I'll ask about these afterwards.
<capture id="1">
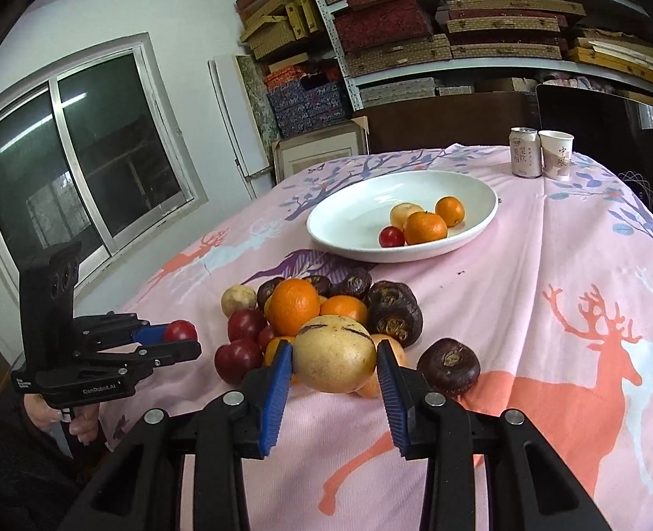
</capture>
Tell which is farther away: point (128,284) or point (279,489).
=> point (128,284)
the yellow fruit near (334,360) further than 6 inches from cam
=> no
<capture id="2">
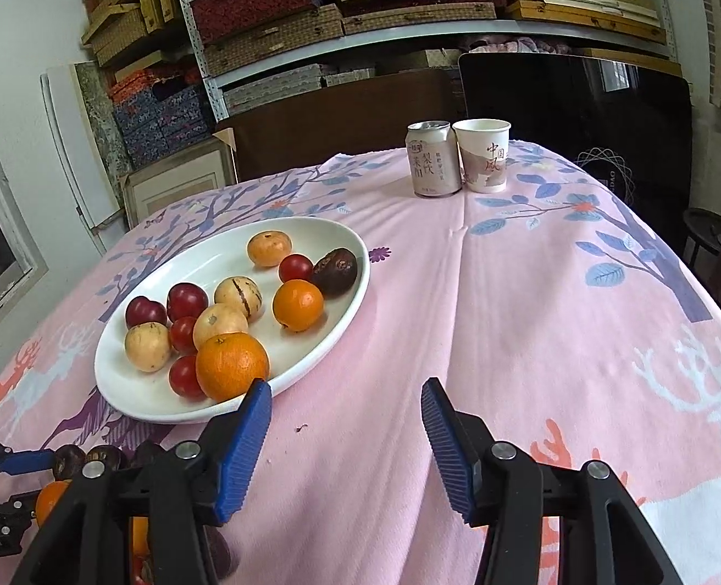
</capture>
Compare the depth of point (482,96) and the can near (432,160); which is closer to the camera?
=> the can near (432,160)
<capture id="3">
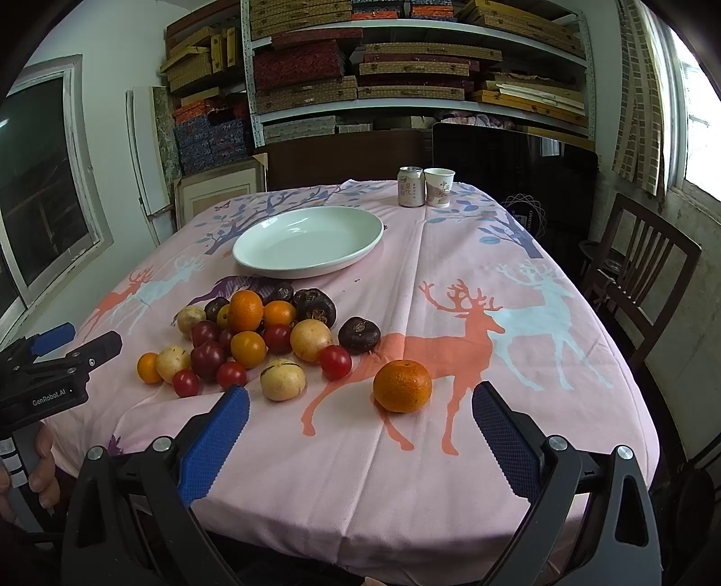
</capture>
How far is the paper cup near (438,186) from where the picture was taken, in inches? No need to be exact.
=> 22 inches
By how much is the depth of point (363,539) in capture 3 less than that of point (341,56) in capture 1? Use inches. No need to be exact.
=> 39 inches
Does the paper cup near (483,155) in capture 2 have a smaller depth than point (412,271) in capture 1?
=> no
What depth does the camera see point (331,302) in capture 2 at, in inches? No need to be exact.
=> 10 inches
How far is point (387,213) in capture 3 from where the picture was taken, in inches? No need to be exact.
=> 23 inches
